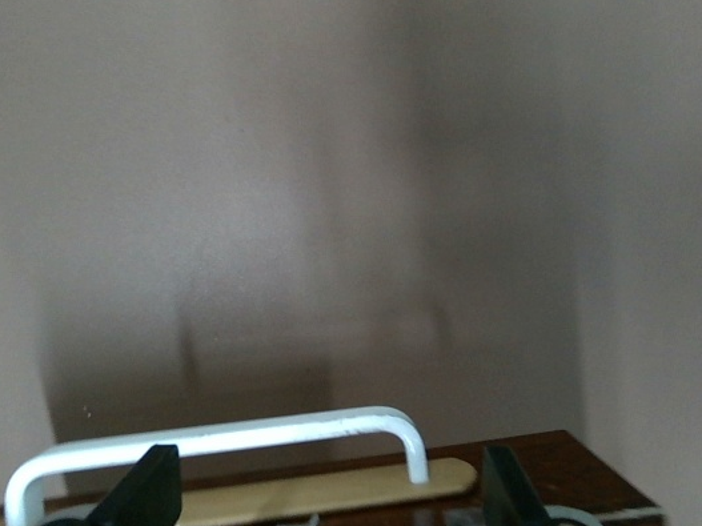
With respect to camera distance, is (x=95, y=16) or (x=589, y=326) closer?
(x=95, y=16)

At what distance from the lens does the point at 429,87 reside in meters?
0.327

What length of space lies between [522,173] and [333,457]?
0.751 feet

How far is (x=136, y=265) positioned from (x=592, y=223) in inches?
11.85

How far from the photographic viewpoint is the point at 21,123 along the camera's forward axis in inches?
12.66

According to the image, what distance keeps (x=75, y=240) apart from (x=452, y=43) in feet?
0.886

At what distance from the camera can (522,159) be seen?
13.17 inches

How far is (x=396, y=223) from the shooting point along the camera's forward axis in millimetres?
337

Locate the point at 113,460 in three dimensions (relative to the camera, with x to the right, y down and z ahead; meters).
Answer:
(-0.099, 0.082, 0.216)

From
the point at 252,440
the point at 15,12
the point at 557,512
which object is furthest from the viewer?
the point at 15,12

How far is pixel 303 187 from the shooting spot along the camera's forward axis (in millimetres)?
332

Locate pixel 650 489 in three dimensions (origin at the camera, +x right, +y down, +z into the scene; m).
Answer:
(0.218, 0.165, 0.366)

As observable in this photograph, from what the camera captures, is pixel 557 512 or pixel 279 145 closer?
pixel 557 512

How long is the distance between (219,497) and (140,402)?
15.9cm

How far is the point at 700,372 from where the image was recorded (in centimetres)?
35.7

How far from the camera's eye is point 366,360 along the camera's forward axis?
1.140 ft

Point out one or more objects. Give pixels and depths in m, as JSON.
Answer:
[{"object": "handle", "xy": [213, 442], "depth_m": 0.221}]

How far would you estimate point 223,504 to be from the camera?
0.685ft
